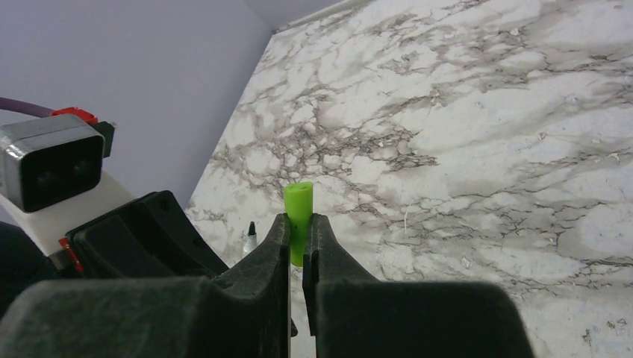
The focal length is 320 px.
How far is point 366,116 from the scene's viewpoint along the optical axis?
0.479 m

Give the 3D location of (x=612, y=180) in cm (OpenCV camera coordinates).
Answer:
(24.1, 0.0, 26.2)

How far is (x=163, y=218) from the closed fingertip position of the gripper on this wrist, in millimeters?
99

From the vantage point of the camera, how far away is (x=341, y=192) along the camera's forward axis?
0.447m

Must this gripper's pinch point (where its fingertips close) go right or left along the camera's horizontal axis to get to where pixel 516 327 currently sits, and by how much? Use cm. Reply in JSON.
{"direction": "right", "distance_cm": 2.6}

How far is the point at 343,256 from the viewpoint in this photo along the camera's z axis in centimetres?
9.3

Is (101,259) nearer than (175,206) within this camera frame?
Yes

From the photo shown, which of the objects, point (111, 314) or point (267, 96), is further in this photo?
point (267, 96)

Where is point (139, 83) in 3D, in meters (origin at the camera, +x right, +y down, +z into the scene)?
(-0.374, -0.203, 0.670)

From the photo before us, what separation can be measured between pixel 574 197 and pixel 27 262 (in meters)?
0.412

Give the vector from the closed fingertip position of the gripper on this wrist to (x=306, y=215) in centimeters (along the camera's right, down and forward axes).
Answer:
(0.2, -0.4, -1.2)

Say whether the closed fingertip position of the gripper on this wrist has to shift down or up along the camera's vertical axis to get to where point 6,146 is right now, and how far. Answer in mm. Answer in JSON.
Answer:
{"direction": "up", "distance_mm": 34}

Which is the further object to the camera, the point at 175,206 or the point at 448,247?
the point at 448,247

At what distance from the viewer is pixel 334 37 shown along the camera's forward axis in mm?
633

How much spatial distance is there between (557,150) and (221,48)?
73.4cm

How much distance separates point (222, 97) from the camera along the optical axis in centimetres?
80.2

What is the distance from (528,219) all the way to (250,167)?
468mm

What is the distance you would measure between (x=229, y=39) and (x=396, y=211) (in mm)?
650

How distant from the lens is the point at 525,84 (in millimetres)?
345

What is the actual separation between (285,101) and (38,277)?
19.82 inches

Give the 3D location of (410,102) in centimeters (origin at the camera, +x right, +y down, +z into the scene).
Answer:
(12.4, -10.6, 43.5)

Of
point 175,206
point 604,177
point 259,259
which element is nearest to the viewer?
point 259,259

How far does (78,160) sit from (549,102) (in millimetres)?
395

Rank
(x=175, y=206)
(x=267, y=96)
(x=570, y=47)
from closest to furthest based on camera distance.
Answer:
(x=175, y=206), (x=570, y=47), (x=267, y=96)

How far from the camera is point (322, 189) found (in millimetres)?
474

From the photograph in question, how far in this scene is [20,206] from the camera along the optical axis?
158mm

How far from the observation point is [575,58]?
1.059 feet
